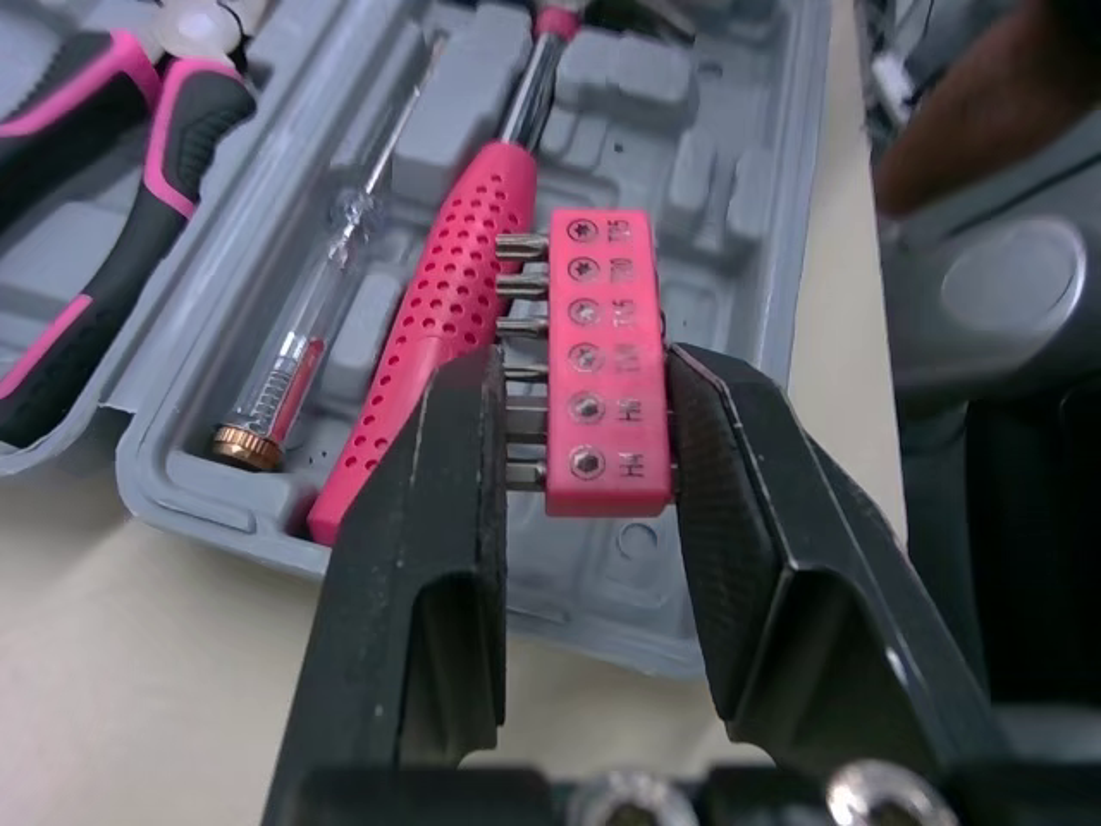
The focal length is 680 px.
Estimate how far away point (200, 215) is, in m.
0.144
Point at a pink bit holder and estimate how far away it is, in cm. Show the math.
Location: (599, 370)
Endpoints: (547, 363), (663, 363)
Size in pixels = 663 - 547 = 116 px
Physical size ≈ 1.6 cm
Distance from the camera = focal length · physical size / size in pixels = 680 · 1.6 / 116 = 9.4 cm
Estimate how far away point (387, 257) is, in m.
0.159
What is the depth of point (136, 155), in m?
0.167
